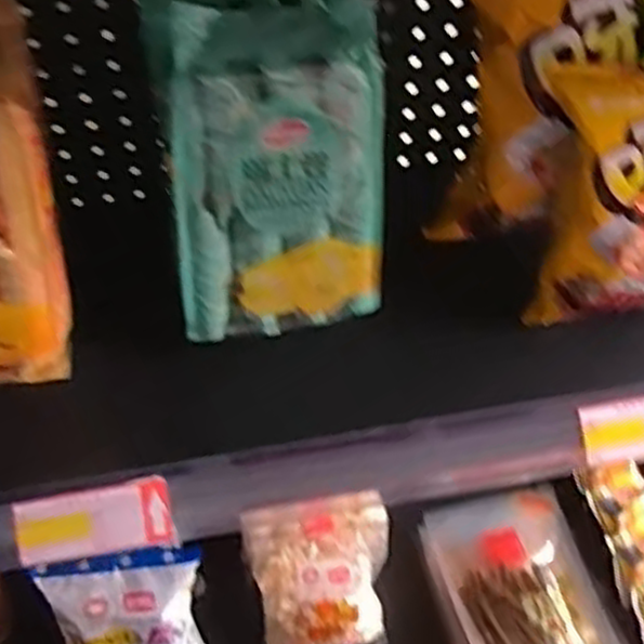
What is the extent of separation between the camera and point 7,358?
530mm

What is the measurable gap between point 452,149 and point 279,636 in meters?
0.60

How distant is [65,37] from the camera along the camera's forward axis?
0.53m

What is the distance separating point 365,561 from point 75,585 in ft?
1.05

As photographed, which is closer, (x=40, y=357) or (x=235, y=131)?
(x=235, y=131)

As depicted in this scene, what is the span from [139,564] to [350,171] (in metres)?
0.55

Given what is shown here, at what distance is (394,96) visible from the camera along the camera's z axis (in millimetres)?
636

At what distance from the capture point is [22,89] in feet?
1.45

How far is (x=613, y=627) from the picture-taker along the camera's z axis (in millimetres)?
1053

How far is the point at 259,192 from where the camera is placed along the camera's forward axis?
1.651ft

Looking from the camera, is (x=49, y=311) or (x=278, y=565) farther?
(x=278, y=565)

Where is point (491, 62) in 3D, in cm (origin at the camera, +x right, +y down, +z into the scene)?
(11.7, -18.0, 55.3)

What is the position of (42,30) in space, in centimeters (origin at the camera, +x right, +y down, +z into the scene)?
(-18.8, -19.5, 52.5)

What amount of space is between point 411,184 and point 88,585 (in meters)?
0.54

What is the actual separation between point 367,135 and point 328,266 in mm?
96

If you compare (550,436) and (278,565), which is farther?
(278,565)

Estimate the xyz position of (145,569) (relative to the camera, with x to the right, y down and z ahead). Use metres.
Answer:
(-0.186, 0.257, 0.879)

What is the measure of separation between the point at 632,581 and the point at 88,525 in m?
0.78

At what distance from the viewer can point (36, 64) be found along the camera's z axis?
1.766ft

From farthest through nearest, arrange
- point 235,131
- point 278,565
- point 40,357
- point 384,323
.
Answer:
point 278,565 → point 384,323 → point 40,357 → point 235,131

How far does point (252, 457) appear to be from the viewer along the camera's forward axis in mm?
528

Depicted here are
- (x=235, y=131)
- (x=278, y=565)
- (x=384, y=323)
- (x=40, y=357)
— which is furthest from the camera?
(x=278, y=565)

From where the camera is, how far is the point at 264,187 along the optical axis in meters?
0.50
